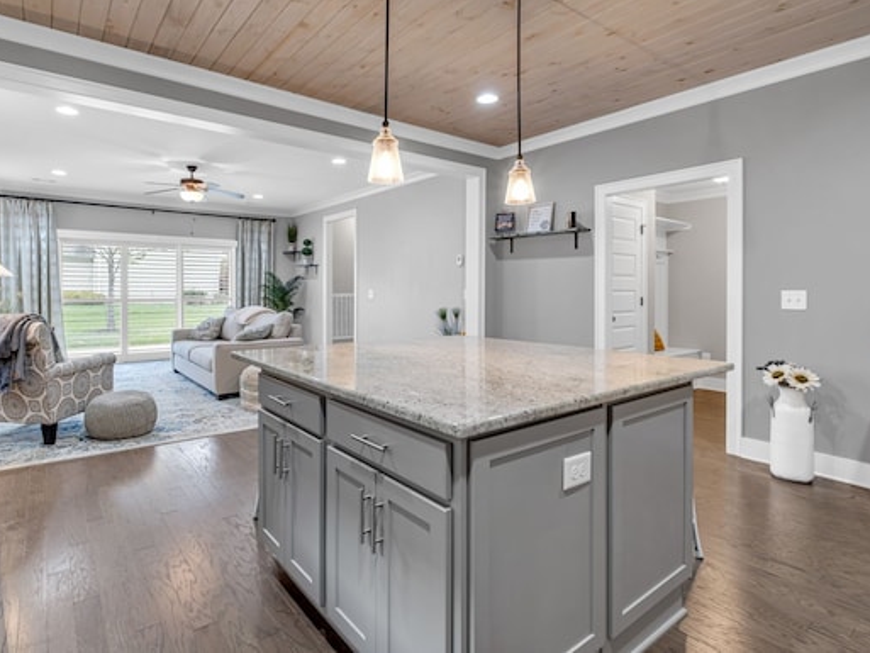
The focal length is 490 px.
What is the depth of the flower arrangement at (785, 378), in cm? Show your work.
Edges: (757, 370), (821, 381)
Real span ≈ 39.6 cm
Span in the image = √((821 − 757)² + (381 − 370)²) = 65 px
Depth = focal length × real span ÷ span in the image = 490 × 39.6 ÷ 65 = 298.5 cm
